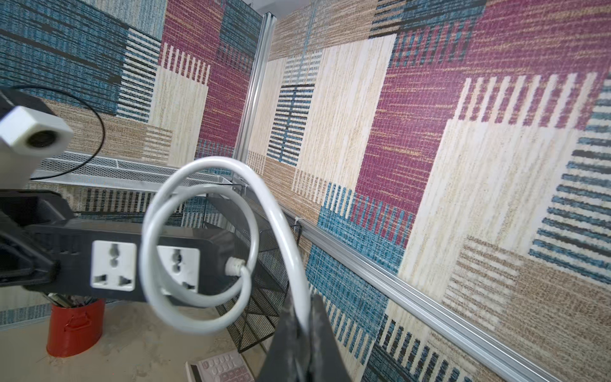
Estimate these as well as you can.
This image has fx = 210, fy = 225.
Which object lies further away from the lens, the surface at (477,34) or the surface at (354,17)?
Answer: The surface at (354,17).
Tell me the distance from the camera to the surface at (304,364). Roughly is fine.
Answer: 7 cm.
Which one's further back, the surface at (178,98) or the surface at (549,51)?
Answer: The surface at (178,98).
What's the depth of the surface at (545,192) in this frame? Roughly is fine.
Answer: 28 cm.
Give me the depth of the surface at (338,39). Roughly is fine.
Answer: 52 cm.
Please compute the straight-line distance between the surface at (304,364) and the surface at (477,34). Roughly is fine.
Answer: 46 cm.
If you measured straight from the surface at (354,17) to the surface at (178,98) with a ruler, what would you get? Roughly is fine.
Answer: 53 cm.
